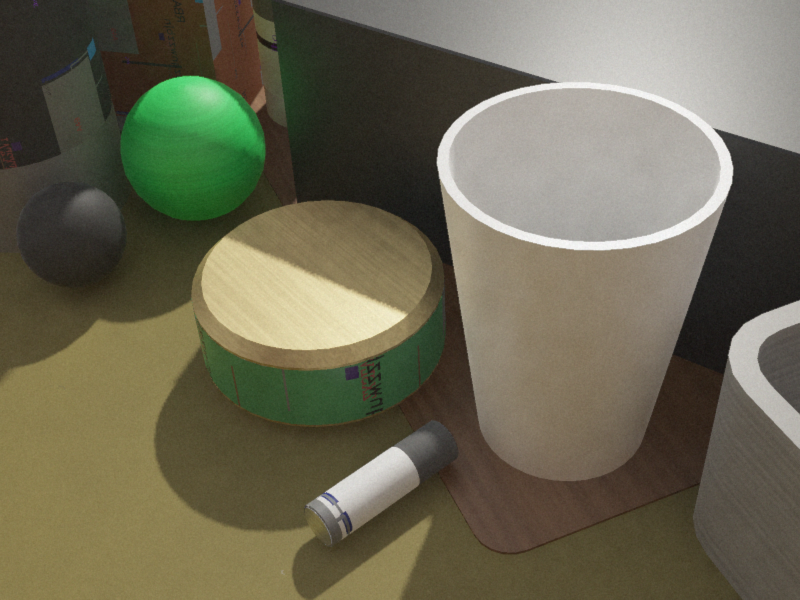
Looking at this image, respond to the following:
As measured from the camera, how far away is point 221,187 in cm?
42.2

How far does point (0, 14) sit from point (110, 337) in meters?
0.118

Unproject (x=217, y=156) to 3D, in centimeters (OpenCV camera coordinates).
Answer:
(-6.9, -5.4, 41.6)

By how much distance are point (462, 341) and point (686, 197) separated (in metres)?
0.106

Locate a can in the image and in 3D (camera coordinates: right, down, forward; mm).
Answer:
(320, 313), at (-25, 4, 353)

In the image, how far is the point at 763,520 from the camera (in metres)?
0.286

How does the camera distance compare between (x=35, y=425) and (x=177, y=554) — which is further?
(x=35, y=425)

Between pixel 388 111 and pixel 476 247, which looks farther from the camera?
pixel 388 111

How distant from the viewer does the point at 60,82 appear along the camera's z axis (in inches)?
15.99

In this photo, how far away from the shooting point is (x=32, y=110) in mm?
404

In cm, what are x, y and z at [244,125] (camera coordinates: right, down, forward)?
(-6.0, -6.7, 42.4)

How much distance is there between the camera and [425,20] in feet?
1.234

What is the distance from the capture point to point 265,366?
1.126 ft

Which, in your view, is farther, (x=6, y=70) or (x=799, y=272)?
(x=6, y=70)

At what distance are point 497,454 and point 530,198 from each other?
0.082 m

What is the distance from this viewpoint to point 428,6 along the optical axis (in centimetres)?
38.4

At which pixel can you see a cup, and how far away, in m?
[571, 303], 0.281 m

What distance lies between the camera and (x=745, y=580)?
11.98 inches

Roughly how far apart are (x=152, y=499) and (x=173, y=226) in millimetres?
140
